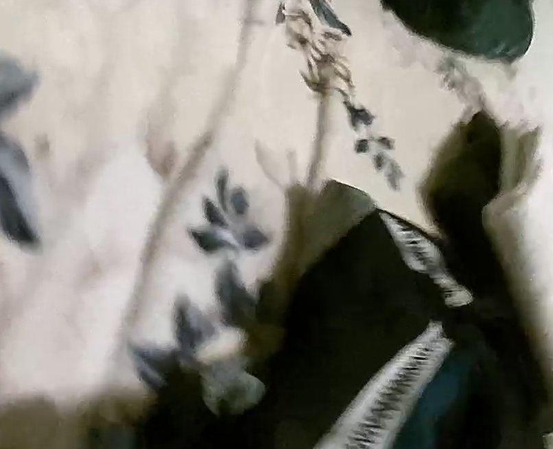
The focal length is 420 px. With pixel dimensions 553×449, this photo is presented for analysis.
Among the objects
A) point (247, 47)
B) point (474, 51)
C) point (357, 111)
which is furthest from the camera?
point (474, 51)

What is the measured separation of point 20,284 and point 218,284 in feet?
0.288

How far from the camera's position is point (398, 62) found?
0.430 m

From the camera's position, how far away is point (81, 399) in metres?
0.132

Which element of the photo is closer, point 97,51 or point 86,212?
point 86,212

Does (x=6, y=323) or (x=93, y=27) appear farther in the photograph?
(x=93, y=27)

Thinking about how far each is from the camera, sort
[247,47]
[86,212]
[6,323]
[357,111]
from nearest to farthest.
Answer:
1. [6,323]
2. [86,212]
3. [247,47]
4. [357,111]

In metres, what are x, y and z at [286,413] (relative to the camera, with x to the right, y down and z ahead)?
(0.006, 0.076, 0.158)

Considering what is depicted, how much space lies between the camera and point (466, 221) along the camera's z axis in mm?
327

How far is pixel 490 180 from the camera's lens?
0.351m

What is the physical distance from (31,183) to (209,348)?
0.344 ft

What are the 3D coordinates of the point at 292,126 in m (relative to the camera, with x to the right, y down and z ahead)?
(0.012, -0.064, 0.267)

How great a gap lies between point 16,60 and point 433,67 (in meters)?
0.484

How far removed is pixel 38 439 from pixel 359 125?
0.294 meters

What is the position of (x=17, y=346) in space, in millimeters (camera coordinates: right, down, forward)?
(-93, 41, 125)

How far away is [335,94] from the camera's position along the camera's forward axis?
1.031 feet

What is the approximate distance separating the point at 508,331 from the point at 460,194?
0.128m

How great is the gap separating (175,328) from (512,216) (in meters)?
0.265

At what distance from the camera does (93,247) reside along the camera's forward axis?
0.158m

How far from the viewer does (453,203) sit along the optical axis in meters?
0.332

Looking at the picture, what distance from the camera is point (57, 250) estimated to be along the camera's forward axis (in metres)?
0.148

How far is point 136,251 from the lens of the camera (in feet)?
0.555

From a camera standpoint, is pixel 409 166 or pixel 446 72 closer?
pixel 409 166
